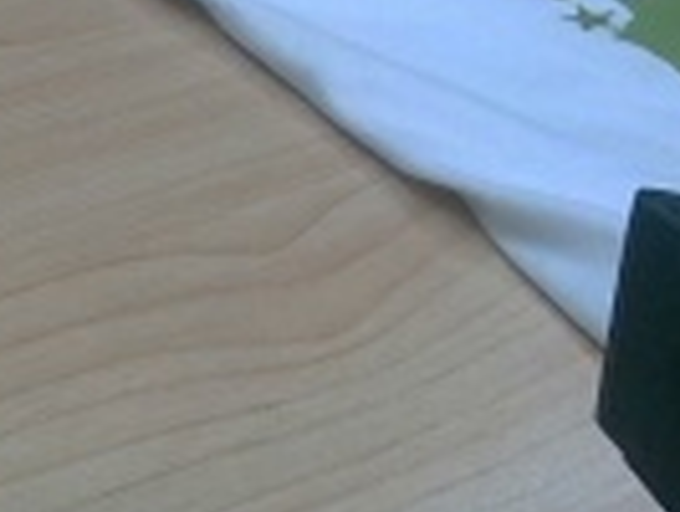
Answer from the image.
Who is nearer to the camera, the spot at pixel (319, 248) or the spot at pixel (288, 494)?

The spot at pixel (288, 494)

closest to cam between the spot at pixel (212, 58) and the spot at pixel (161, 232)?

The spot at pixel (161, 232)

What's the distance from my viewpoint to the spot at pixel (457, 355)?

189 millimetres

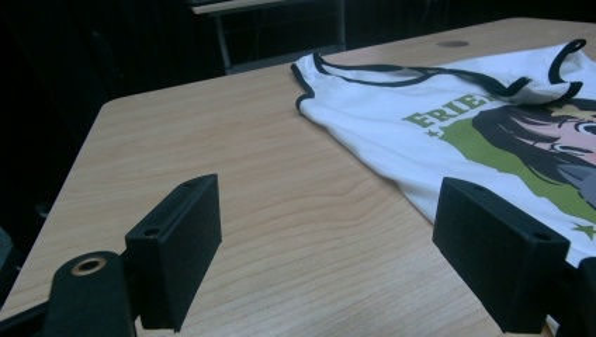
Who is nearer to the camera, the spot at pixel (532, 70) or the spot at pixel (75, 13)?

The spot at pixel (532, 70)

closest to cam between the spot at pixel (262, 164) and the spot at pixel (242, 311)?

The spot at pixel (242, 311)

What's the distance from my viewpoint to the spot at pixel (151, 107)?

398 millimetres

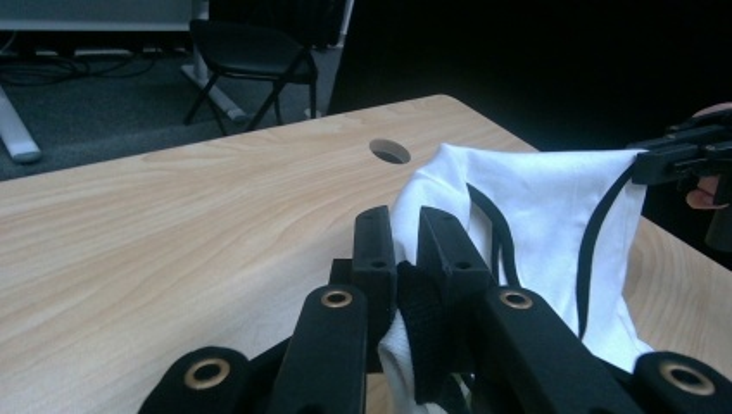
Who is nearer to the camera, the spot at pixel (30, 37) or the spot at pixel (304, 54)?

The spot at pixel (304, 54)

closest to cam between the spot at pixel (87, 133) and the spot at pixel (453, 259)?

The spot at pixel (453, 259)

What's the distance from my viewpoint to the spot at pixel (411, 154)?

440 millimetres

